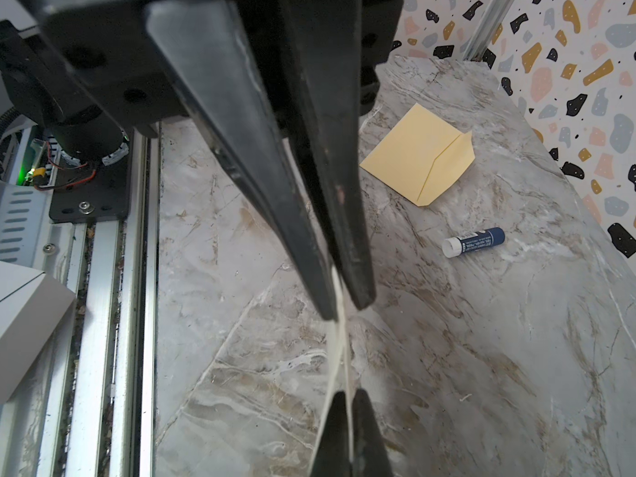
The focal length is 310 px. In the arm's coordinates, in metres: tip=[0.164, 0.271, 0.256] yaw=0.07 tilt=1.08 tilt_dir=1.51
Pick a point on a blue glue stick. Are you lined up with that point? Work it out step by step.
Blue glue stick: at (487, 238)
Spot straight below the gripper: (288, 441)
Offset right in the picture ≈ 0.258 m
Offset up in the picture ≈ 0.229 m
Picture right, in the arm's axes = (cos(yaw), sin(yaw)) = (cos(0.07), sin(0.07)) = (0.998, 0.070)
Picture up, in the arm's axes = (-sin(yaw), cos(yaw)) = (-0.070, 0.998)
Move = offset right · picture right + offset up · picture up = 0.258 · (0.998, 0.070) + 0.229 · (-0.070, 0.998) = (0.241, 0.247) m
New position = tip + move = (0.164, 0.271) + (0.241, 0.247) = (0.405, 0.518) m
Distance to move = √(0.241² + 0.247²) = 0.345 m
Lined up (within 0.02 m)? 0.345 ≥ 0.02, so no
